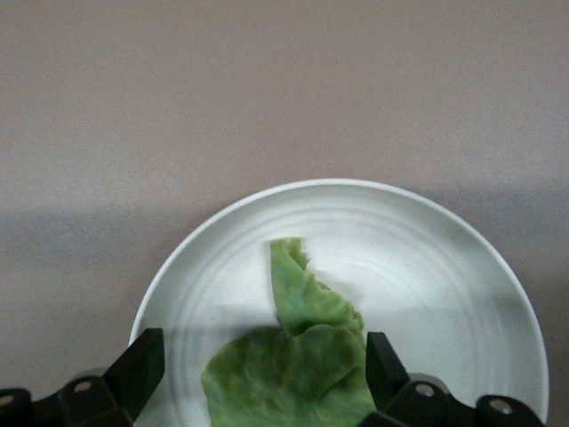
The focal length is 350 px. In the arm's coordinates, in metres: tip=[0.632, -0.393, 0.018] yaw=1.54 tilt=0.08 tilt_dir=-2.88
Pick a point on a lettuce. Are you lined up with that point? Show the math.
Lettuce: pixel (299, 359)
Going straight down, the gripper lands at: (268, 336)
Gap right in the picture ≈ 0.016 m
Gap up in the picture ≈ -0.009 m
Picture right, in the arm's axes = (cos(yaw), sin(yaw)) = (cos(1.54), sin(1.54)) = (0.031, 1.000)
Picture up, in the arm's axes = (-sin(yaw), cos(yaw)) = (-1.000, 0.031)
Move = gap right × picture right + gap up × picture up = 0.016 × (0.031, 1.000) + (-0.009) × (-1.000, 0.031) = (0.009, 0.016) m
New position = tip + move = (0.632, -0.393) + (0.009, 0.016) = (0.641, -0.377) m
Length of the move = √(0.009² + 0.016²) = 0.018 m
Lined up (within 0.02 m)? 0.018 < 0.02, so yes
